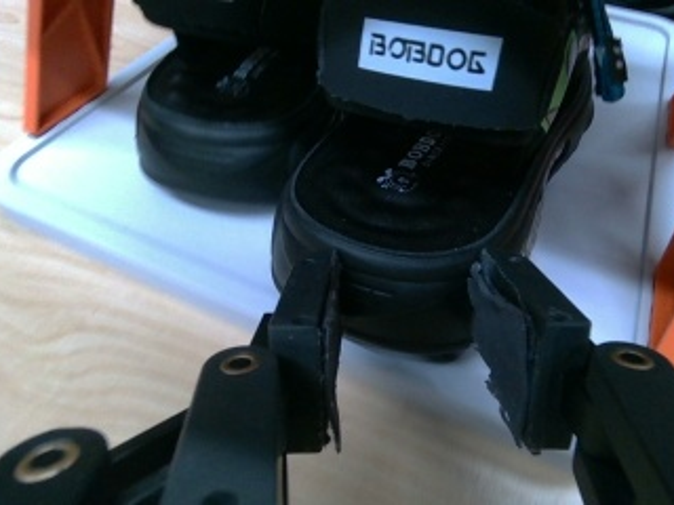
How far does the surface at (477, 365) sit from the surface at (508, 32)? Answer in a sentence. The distance of the surface at (508, 32) from the surface at (477, 365) is about 8.4 centimetres.
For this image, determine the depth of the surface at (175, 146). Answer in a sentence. Along the camera's viewing axis, the surface at (175, 146) is 15.6 centimetres out.
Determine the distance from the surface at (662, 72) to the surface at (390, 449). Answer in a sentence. Taking depth into account, the surface at (662, 72) and the surface at (390, 449) are 22.7 centimetres apart.
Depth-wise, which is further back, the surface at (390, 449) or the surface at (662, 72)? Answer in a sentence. Between the surface at (390, 449) and the surface at (662, 72), the greater distance from the camera belongs to the surface at (662, 72).
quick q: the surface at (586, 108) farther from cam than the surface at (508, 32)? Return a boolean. True
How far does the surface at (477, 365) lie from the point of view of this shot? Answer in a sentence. From the viewpoint of this photo, the surface at (477, 365) is 12.5 centimetres away.
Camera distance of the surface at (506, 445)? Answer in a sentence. Measured from the camera, the surface at (506, 445) is 12.2 centimetres away.
